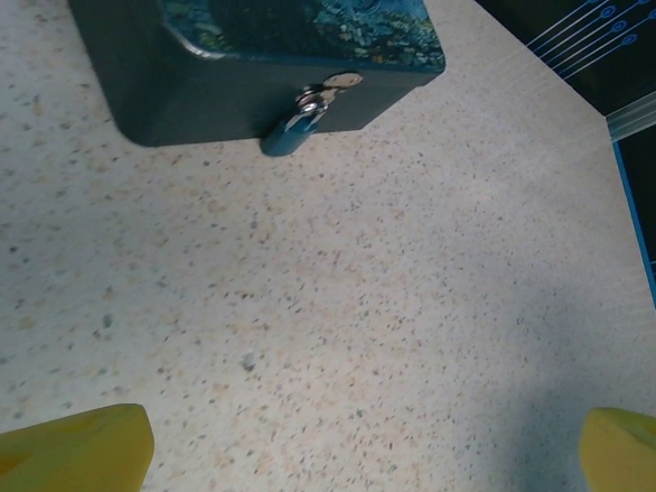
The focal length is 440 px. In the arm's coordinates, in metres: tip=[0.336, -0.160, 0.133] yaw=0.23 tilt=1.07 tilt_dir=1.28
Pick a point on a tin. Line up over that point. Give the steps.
Tin: pixel (169, 79)
Spot straight below the gripper: (169, 435)
Gap right in the picture ≈ -0.040 m
Gap up in the picture ≈ 0.122 m
Picture right, in the arm's axes = (cos(yaw), sin(yaw)) = (cos(0.23), sin(0.23)) = (0.974, 0.228)
Picture up, in the arm's axes = (-sin(yaw), cos(yaw)) = (-0.228, 0.974)
Move = gap right * picture right + gap up * picture up = -0.040 * (0.974, 0.228) + 0.122 * (-0.228, 0.974) = (-0.067, 0.110) m
Goal = tip + move = (0.336, -0.160) + (-0.067, 0.110) = (0.269, -0.050) m
Distance to move = sqrt((-0.067)^2 + 0.110^2) = 0.129 m
Lined up already (within 0.02 m)? 0.129 >= 0.02, so no
